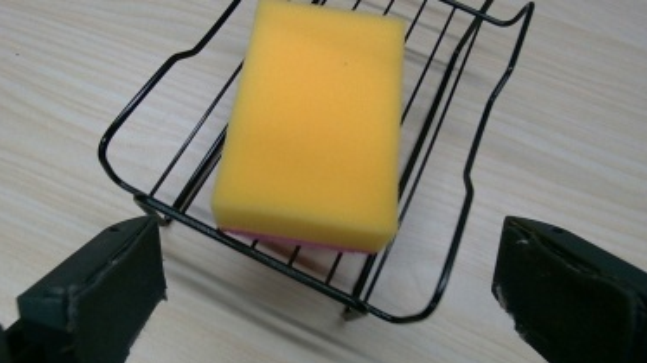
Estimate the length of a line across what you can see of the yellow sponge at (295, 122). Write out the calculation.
True span ≈ 6.7 cm
Endpoints: (232, 113), (398, 138)
Apparent span = √((398 - 232)² + (138 - 113)²) = 168 px
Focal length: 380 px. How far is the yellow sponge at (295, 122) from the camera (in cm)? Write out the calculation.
Distance = focal length · true span / apparent span = 380 · 6.7 / 168 = 15.2 cm
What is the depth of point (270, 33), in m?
0.165
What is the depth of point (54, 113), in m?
0.224
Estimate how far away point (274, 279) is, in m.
0.192
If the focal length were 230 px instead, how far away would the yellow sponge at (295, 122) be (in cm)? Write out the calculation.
Distance = focal length · true span / apparent span = 230 · 6.7 / 168 = 9.2 cm
